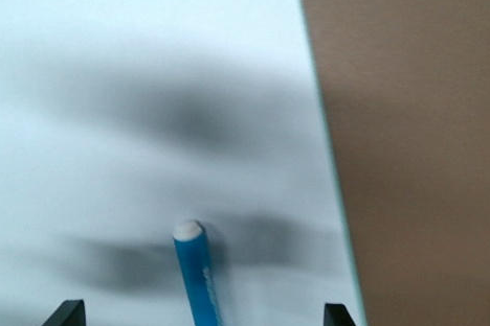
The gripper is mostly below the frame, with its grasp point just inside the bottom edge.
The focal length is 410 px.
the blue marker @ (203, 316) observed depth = 221 mm
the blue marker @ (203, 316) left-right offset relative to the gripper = left by 6 mm
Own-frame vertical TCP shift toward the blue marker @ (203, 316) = down
